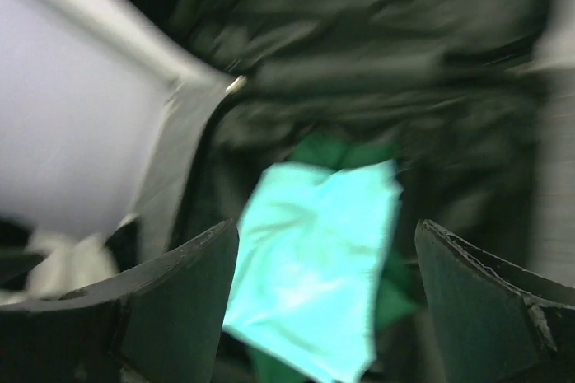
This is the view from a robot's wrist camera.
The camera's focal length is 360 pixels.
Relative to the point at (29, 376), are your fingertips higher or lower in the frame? Higher.
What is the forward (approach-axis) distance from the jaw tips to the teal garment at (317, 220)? About 157 mm.
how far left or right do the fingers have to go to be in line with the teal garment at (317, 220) Left 13 mm.
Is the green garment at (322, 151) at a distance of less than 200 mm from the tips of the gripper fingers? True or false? False.
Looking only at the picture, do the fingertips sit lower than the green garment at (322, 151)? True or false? True.
